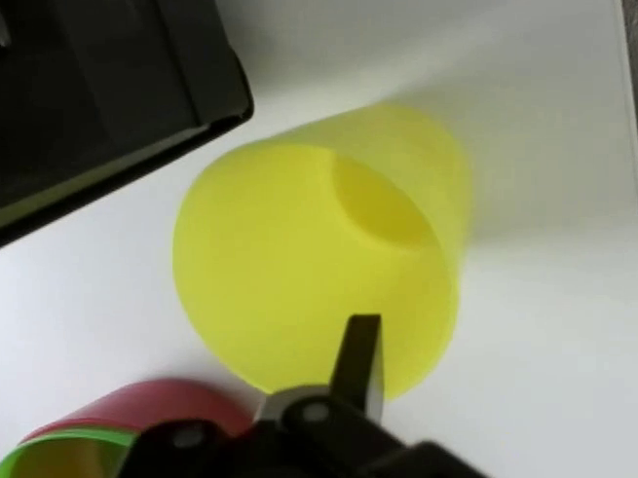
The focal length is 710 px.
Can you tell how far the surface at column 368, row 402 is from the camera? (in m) 0.127 m
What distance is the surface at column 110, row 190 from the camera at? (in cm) 19.9 cm
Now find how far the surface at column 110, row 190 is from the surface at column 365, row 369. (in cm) 9.8 cm
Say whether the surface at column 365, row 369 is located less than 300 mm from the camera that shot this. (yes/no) yes
